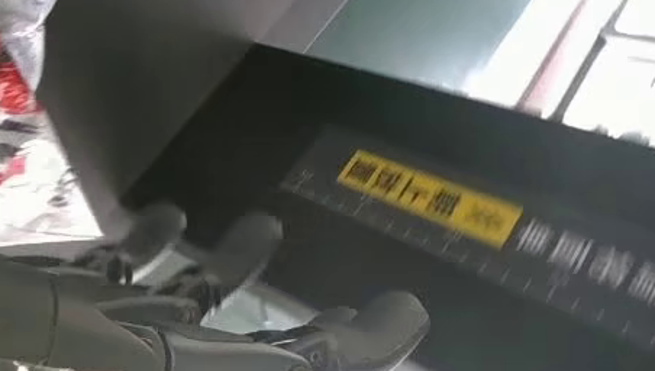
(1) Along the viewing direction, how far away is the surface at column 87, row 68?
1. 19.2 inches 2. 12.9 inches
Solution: 2
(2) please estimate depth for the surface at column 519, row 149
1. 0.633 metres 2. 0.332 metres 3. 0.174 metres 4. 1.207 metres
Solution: 2
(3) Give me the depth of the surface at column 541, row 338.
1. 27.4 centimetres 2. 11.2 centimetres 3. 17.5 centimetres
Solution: 1
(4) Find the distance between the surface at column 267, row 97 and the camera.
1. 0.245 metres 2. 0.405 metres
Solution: 2
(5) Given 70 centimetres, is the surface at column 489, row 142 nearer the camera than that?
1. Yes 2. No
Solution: 1
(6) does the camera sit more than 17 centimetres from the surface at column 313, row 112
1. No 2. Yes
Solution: 2
